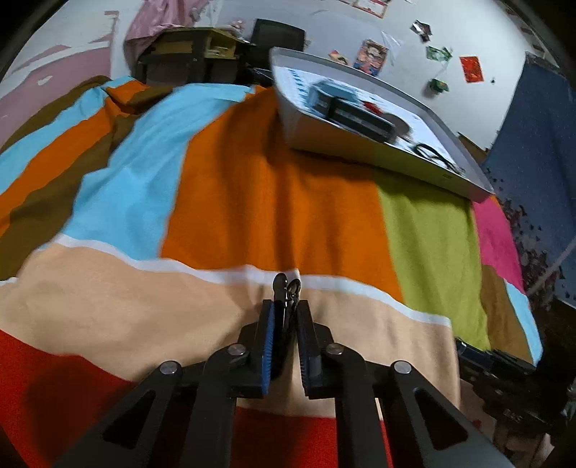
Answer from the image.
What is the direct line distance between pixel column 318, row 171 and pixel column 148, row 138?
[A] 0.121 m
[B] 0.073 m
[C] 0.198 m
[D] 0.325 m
[C]
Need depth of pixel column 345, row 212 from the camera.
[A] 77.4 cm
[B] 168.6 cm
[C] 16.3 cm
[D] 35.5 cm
[C]
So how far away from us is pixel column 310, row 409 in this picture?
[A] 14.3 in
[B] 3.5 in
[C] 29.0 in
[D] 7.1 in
[B]
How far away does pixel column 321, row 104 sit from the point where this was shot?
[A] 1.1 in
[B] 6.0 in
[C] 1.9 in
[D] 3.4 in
[B]
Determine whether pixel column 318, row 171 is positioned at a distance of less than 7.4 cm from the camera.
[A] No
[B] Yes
[A]
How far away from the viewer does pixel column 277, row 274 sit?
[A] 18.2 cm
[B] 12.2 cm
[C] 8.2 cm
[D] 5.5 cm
[B]
